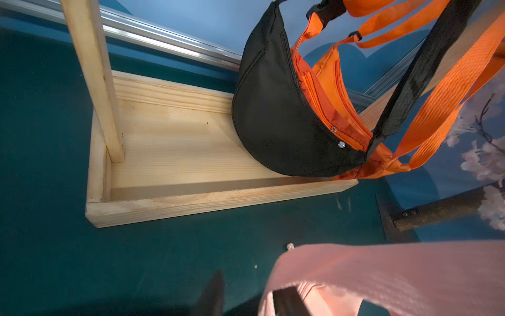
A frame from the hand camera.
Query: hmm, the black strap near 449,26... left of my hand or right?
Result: right
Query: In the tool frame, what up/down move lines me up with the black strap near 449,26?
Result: up by 12.7 cm
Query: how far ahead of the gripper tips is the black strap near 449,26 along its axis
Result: ~15.5 cm
